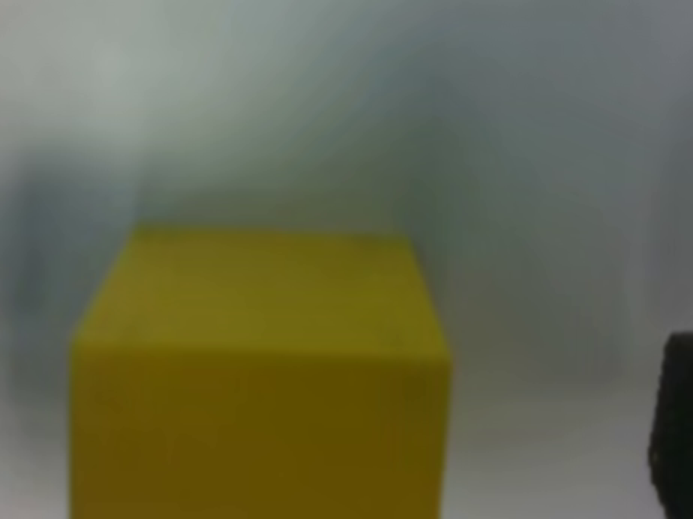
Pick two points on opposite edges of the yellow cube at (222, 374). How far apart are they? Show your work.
Physical span ≈ 3.7 cm
Opposite edges: (71, 374), (450, 374)
Span in pixels = 450 - 71 = 379 px
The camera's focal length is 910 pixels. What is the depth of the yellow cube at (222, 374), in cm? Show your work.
Distance from the camera = focal length · physical span / span in pixels = 910 · 3.7 / 379 = 8.9 cm
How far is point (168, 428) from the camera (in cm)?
9.0
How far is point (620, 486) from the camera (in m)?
0.138
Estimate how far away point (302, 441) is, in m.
0.091
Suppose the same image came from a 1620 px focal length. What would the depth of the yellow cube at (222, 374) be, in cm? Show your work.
Distance from the camera = focal length · physical span / span in pixels = 1620 · 3.7 / 379 = 15.8 cm
